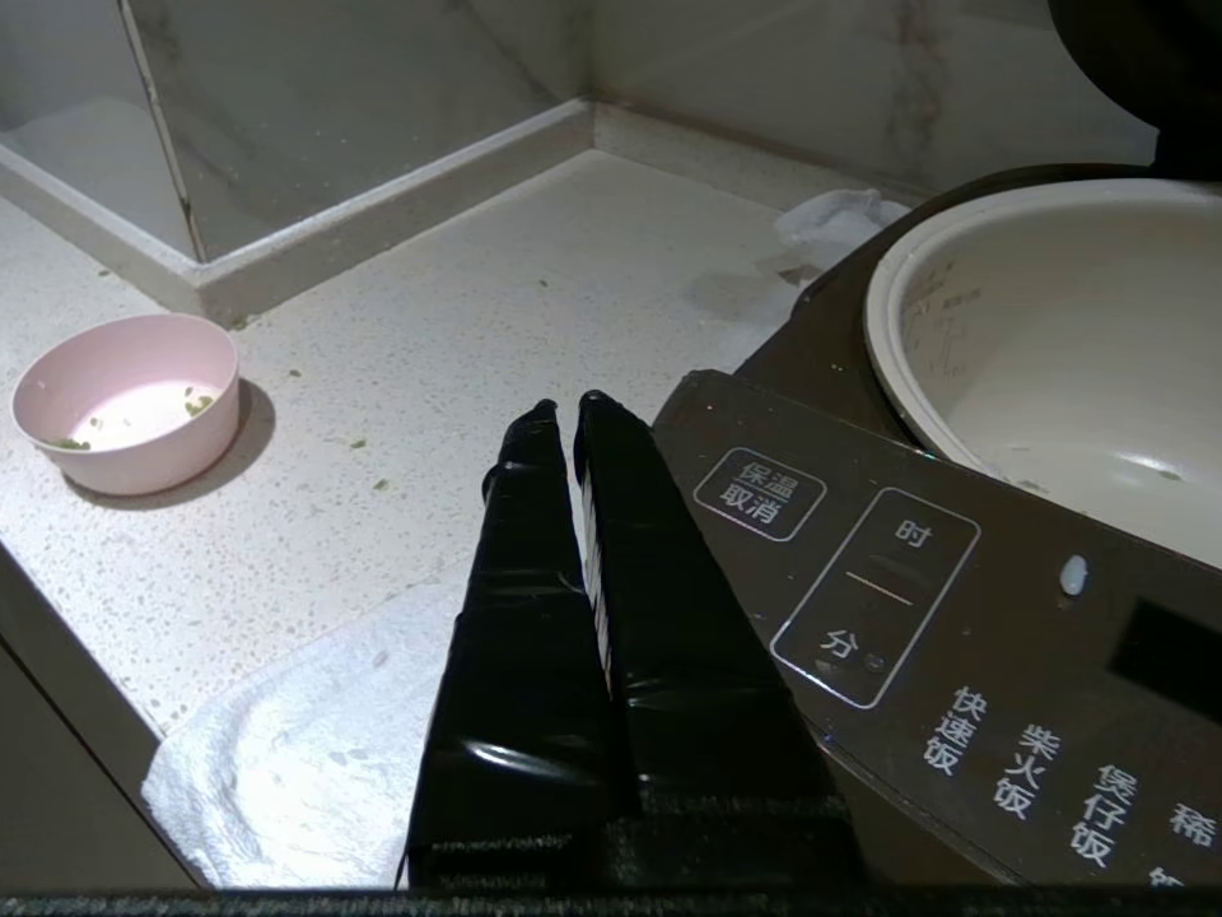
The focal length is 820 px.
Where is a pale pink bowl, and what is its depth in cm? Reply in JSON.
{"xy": [125, 409], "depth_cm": 51.5}
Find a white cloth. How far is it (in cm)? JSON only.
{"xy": [284, 772], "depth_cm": 33.2}
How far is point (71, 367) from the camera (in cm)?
49.0
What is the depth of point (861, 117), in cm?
63.7
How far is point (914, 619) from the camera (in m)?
0.14
